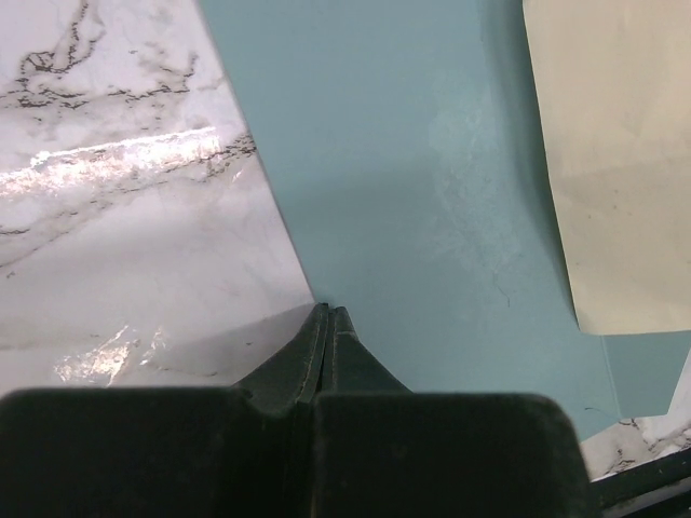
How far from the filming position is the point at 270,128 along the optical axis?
14.0 cm

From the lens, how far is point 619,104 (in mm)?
145

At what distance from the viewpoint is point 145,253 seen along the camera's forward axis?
13.6 cm

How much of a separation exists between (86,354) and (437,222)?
5.06 inches

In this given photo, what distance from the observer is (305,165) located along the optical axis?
144 mm

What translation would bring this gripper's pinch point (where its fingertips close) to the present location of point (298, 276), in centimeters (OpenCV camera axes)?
(-1.1, -1.4, 0.0)

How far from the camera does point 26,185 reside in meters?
0.126

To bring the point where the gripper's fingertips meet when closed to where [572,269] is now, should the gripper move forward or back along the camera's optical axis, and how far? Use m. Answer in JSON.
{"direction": "forward", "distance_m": 0.020}

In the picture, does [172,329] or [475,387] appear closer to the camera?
[172,329]

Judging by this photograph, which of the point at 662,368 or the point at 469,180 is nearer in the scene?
the point at 469,180

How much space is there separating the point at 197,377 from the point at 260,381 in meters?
0.074

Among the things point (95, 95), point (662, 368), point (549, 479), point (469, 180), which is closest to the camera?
point (549, 479)

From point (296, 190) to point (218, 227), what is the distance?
2.9 cm

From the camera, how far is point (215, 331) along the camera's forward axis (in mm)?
145

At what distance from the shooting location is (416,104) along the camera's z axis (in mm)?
150

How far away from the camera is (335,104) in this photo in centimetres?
14.3

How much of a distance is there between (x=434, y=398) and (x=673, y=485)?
0.256 metres

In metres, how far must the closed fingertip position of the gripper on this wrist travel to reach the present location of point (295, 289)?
0.016

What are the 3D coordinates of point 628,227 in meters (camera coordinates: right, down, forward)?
(0.106, -0.014, 0.158)

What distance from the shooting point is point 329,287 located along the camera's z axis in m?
0.152

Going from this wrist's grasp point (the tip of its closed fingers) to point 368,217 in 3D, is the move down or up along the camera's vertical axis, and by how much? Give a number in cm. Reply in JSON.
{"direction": "up", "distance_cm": 3.5}

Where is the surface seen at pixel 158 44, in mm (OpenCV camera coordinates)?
(-59, -67, 129)

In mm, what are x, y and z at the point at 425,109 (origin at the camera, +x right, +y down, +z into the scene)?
(28, -55, 150)

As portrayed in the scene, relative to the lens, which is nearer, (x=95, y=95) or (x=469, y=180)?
(x=95, y=95)

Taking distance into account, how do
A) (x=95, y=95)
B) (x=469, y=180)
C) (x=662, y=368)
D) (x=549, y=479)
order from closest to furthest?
(x=549, y=479) → (x=95, y=95) → (x=469, y=180) → (x=662, y=368)

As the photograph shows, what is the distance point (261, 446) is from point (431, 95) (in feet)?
0.451

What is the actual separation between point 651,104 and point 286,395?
151mm
